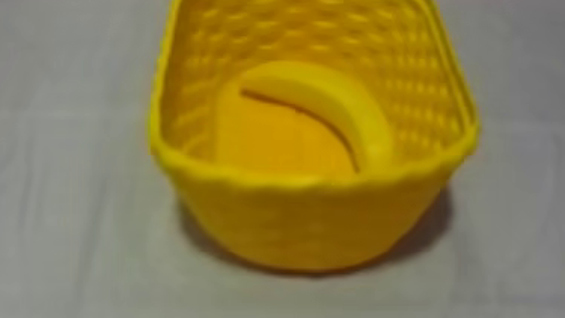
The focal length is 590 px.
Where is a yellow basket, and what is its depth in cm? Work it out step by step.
Position in the image: (308, 211)
Edge pixels: (149, 117), (478, 117)
Size in the image = 478 - 149 = 329 px
Physical size ≈ 17.7 cm
Depth = focal length × physical size / size in the image = 590 × 17.7 / 329 = 31.7 cm
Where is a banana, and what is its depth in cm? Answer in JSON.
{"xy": [330, 104], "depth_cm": 44.1}
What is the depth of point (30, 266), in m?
0.37
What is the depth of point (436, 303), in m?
0.36
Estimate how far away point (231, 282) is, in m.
0.36
